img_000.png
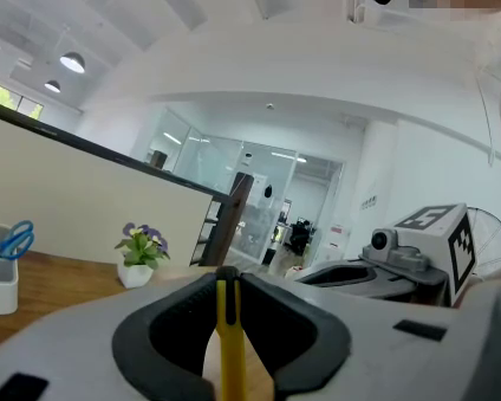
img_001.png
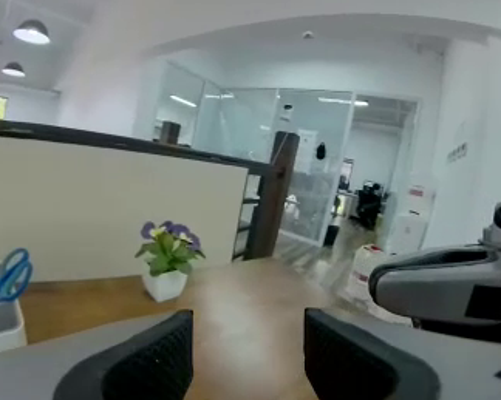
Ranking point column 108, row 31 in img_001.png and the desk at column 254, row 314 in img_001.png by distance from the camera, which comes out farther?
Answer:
Between point column 108, row 31 in img_001.png and the desk at column 254, row 314 in img_001.png, the object deeper in the scene is point column 108, row 31 in img_001.png.
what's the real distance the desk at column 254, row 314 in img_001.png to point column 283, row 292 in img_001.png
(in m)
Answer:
distance from the desk at column 254, row 314 in img_001.png to point column 283, row 292 in img_001.png is roughly 0.12 m
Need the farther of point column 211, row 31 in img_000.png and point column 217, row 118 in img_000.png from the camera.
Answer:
Of point column 211, row 31 in img_000.png and point column 217, row 118 in img_000.png, the one farther from the camera is point column 217, row 118 in img_000.png.
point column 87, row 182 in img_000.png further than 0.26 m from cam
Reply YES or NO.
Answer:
YES
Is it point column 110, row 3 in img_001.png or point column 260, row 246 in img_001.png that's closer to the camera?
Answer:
Checking point column 110, row 3 in img_001.png against point column 260, row 246 in img_001.png, the one with less depth is point column 260, row 246 in img_001.png.
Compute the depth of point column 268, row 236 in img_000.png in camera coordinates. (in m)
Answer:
Point column 268, row 236 in img_000.png is at a depth of 3.59 m.
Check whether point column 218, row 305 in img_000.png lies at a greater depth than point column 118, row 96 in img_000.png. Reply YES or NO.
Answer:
NO
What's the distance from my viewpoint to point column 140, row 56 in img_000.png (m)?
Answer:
Seen from the camera, point column 140, row 56 in img_000.png lies at a depth of 2.82 m.
